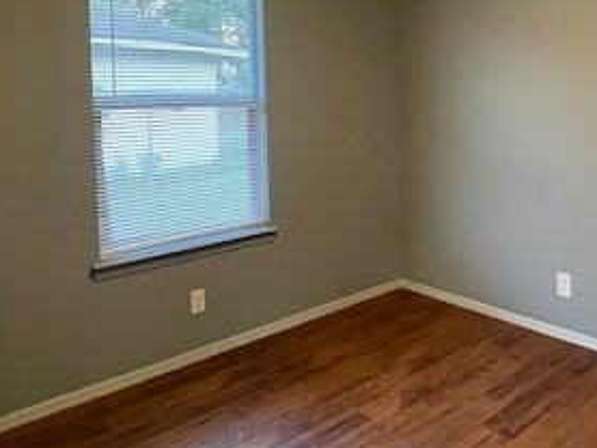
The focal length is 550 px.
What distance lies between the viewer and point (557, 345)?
299 centimetres

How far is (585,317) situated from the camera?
115 inches

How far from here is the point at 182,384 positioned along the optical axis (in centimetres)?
302

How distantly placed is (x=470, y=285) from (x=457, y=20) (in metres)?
1.71

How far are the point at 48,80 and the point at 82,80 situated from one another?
0.43 feet

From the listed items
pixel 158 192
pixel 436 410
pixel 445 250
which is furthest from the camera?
pixel 445 250

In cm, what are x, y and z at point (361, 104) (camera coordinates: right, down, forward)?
(43, -80, 360)

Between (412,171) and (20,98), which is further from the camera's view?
(412,171)

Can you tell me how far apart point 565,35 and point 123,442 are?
9.13 ft

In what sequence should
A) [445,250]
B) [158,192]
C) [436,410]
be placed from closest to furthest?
[436,410]
[158,192]
[445,250]

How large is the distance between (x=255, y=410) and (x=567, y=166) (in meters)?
1.96

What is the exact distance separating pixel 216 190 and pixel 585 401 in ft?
6.90

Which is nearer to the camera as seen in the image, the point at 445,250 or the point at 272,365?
the point at 272,365

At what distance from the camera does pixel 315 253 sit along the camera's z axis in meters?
3.58

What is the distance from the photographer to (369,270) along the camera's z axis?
3.86m

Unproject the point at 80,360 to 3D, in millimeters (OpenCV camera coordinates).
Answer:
(-924, 565, 2925)

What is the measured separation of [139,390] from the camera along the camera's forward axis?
301 cm

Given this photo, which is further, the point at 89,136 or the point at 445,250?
the point at 445,250

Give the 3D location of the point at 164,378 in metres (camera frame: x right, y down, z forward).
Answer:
(-0.60, 0.71, 3.11)

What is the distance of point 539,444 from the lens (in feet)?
7.35

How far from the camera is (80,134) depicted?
2731 mm

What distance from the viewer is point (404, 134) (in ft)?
12.5

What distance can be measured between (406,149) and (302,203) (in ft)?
2.92
